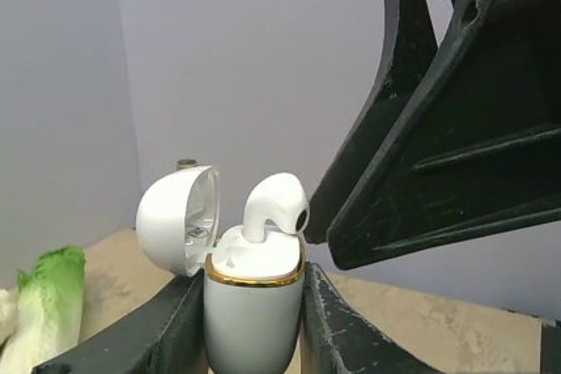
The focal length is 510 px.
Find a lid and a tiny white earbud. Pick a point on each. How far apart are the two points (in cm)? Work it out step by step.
Lid: at (178, 211), depth ≈ 11.1 cm
Tiny white earbud: at (277, 200), depth ≈ 13.8 cm
Difference across the image ≈ 2.1 cm
Depth difference = 13.8 − 11.1 = 2.7 cm
Distance = √(difference across the image² + depth difference²) = √(2.1² + 2.7²) = 3.4 cm
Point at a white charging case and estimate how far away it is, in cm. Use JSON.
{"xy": [254, 281], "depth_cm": 10.5}
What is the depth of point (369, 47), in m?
0.691
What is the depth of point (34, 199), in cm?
75.6
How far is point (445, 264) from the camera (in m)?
0.746
